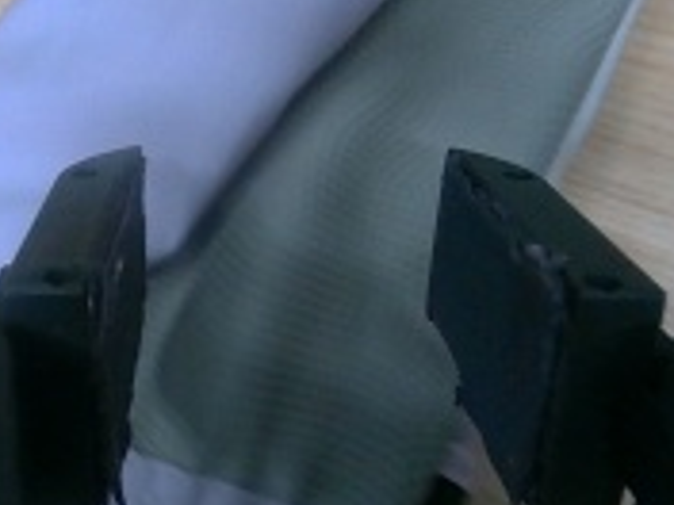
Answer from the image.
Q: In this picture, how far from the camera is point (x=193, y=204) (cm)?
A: 10 centimeters from the camera.
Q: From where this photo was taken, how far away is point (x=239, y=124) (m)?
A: Around 0.10 meters.
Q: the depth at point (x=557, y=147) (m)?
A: It's roughly 0.12 meters from the lens.
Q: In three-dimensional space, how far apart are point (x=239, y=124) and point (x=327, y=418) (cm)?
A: I'd say 4 centimeters.
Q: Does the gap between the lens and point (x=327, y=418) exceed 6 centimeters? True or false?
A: True.
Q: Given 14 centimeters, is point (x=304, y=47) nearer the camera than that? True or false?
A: True.
